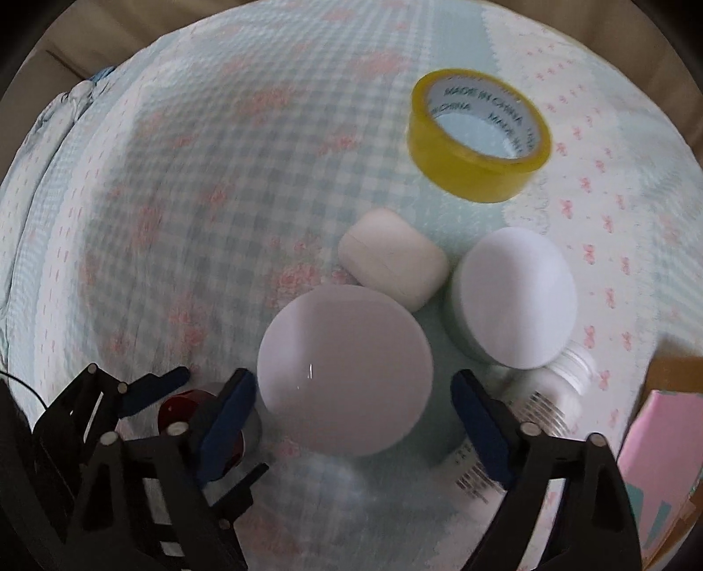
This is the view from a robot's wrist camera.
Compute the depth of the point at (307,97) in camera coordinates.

16.8 centimeters from the camera.

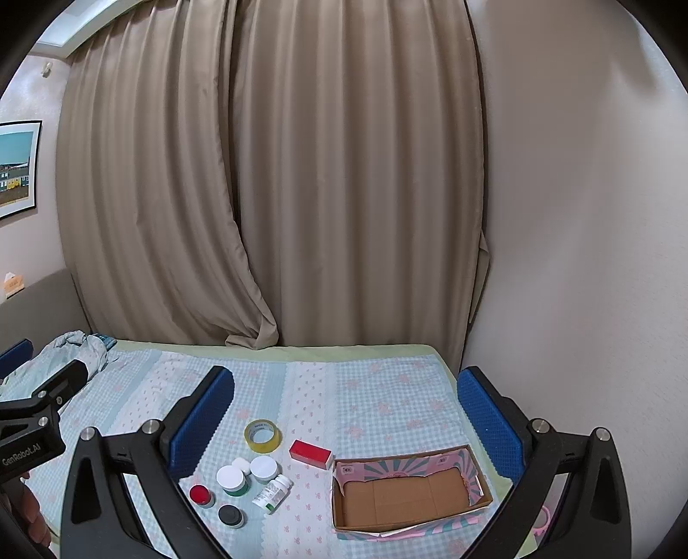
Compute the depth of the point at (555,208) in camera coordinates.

57.9 centimeters from the camera.

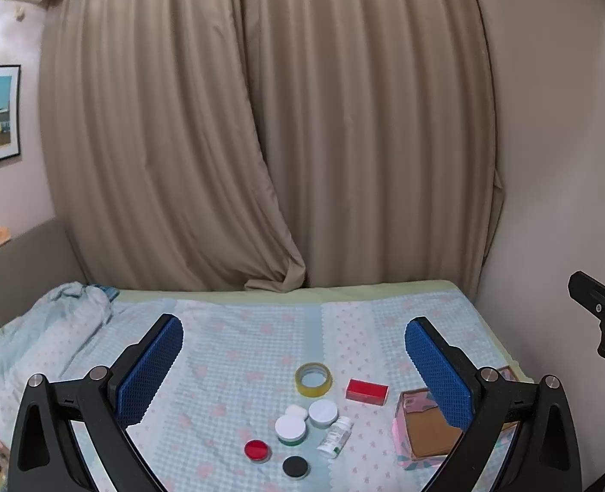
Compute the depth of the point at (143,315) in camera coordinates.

101.6 centimeters from the camera.

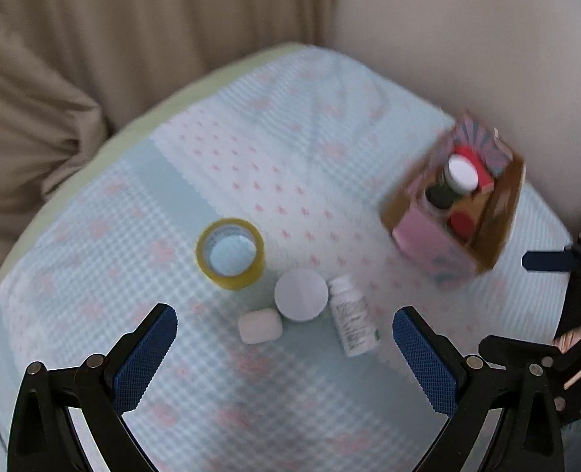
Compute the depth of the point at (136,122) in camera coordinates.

51.6 centimeters from the camera.

